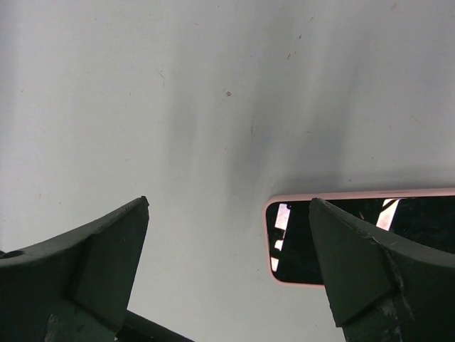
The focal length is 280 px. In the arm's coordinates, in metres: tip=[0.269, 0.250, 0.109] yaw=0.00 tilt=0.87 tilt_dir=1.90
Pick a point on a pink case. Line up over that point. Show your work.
Pink case: pixel (292, 242)
Spot straight below the gripper: (270, 183)
Offset right in the image ≈ 0.020 m
Offset up in the image ≈ -0.047 m
Image right, in the arm's axes = (cos(yaw), sin(yaw)) = (cos(0.00), sin(0.00)) = (1.000, 0.000)
Image up, in the arm's axes = (-sin(yaw), cos(yaw)) = (0.000, 1.000)
Move = offset right × image right + offset up × image up = 0.020 × (1.000, 0.000) + (-0.047) × (0.000, 1.000) = (0.020, -0.047) m
New position = tip + move = (0.269, 0.250) + (0.020, -0.047) = (0.289, 0.203) m
Length of the move = √(0.020² + (-0.047)²) = 0.051 m
Lined up already (within 0.02 m)? 0.051 ≥ 0.02, so no
